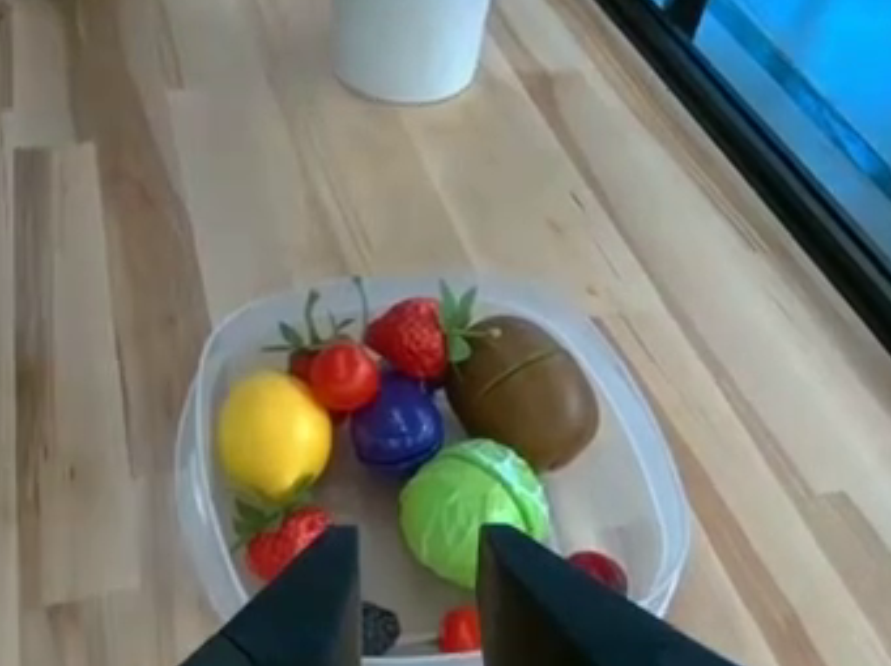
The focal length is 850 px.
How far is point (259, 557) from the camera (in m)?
0.303
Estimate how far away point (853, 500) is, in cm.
36.0
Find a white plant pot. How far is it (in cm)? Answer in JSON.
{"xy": [406, 19], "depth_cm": 48.3}
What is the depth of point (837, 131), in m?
2.311
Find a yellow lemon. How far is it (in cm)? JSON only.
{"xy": [273, 421], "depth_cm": 31.0}
